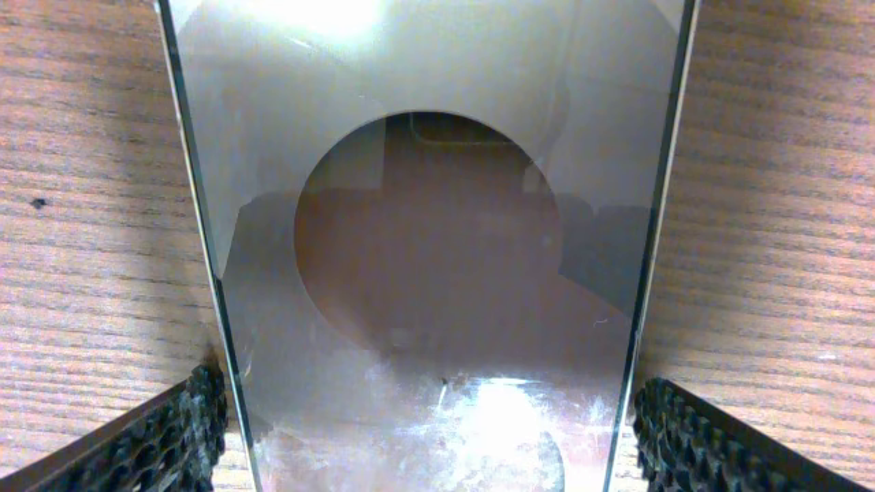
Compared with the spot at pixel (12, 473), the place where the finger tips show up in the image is higher.
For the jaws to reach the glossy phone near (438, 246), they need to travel 0 mm to the right, 35 mm up and 5 mm forward.
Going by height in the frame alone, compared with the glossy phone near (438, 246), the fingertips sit lower.
